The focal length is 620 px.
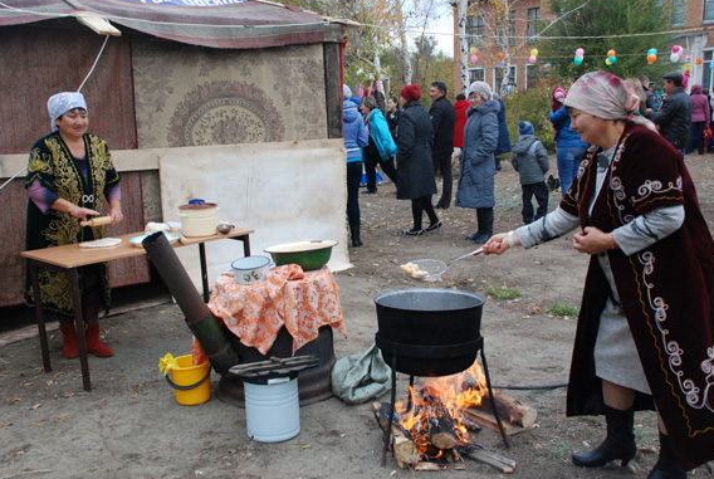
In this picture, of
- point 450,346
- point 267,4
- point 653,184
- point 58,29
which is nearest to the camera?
point 653,184

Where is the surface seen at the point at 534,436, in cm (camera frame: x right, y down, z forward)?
(99, 110, 349)

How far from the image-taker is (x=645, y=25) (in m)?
23.9

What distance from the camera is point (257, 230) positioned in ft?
22.1

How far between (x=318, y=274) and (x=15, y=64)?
3.36 m

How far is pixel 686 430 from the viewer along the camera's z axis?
2539 millimetres

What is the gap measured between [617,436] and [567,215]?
42.8 inches

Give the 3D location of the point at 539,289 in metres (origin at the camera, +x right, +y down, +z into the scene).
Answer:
(1.89, 0.52, 6.46)

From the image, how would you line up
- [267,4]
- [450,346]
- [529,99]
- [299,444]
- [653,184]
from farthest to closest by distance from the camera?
[529,99], [267,4], [299,444], [450,346], [653,184]

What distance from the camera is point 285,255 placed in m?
4.08

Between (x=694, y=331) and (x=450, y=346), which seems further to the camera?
(x=450, y=346)

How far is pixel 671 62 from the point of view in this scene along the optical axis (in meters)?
25.0

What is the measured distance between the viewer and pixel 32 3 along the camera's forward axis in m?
5.07

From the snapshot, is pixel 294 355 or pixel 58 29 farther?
pixel 58 29

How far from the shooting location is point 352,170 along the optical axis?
8335 mm

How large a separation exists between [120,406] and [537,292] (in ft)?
13.6

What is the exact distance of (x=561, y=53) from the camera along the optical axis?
2485 cm

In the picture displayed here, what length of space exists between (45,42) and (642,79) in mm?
9319

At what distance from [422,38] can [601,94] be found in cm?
3263

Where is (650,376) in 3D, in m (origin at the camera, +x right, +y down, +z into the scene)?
(1.22, 0.57, 2.59)

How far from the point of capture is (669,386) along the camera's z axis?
8.39 feet

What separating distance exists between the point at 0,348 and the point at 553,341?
4568 mm

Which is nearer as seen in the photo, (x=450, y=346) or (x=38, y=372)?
(x=450, y=346)
